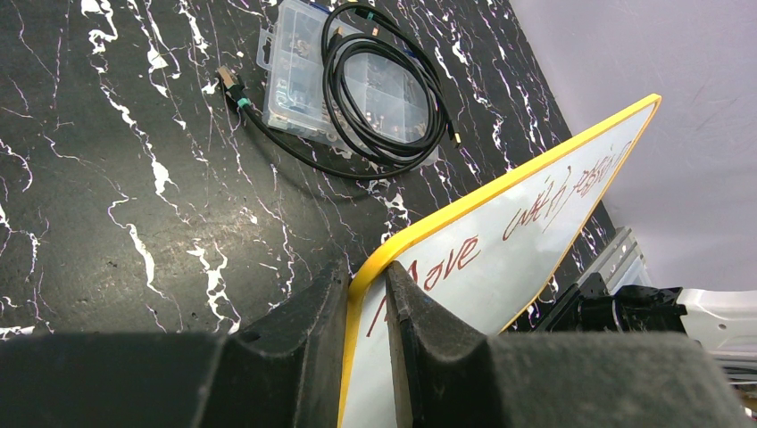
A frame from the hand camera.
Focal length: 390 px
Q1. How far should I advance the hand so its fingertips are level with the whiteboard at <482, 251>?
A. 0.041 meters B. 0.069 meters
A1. A

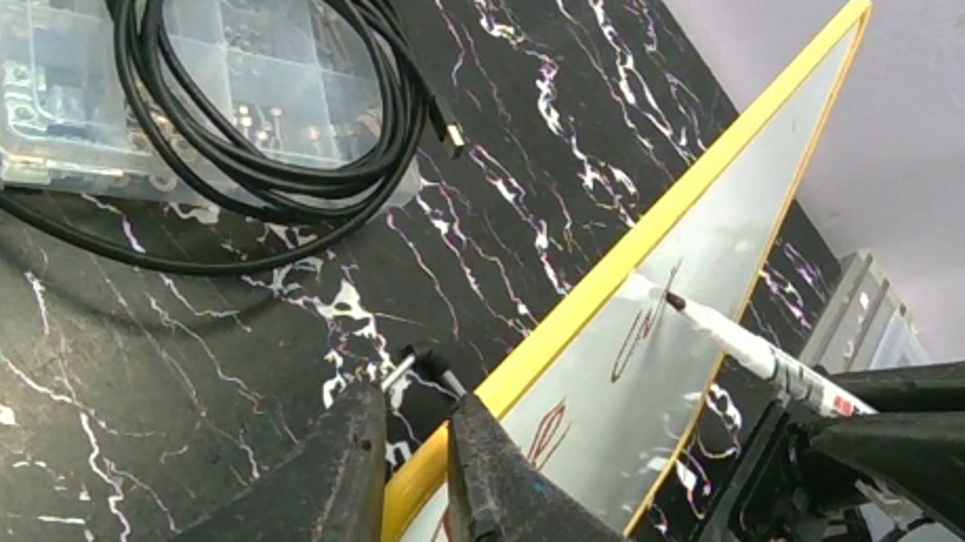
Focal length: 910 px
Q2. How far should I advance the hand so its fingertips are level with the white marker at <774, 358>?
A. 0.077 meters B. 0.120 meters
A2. A

